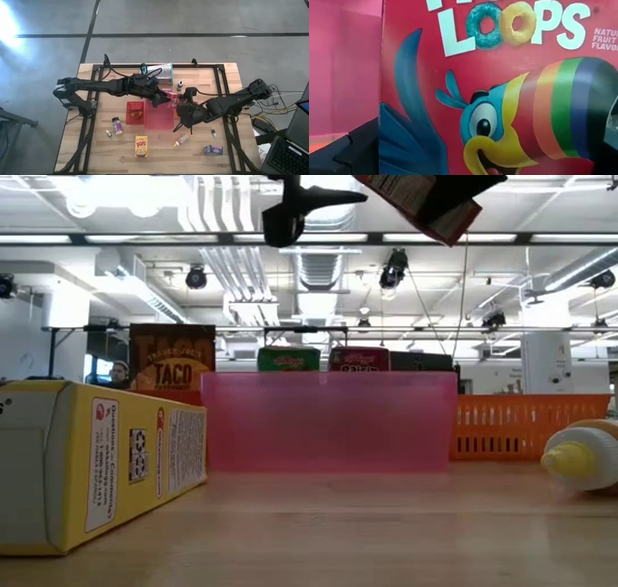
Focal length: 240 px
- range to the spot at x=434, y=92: 6 cm.
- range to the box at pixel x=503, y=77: 6 cm.
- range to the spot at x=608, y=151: 7 cm.
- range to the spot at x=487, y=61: 6 cm.
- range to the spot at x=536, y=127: 6 cm.
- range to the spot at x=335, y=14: 31 cm.
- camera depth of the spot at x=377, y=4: 33 cm.
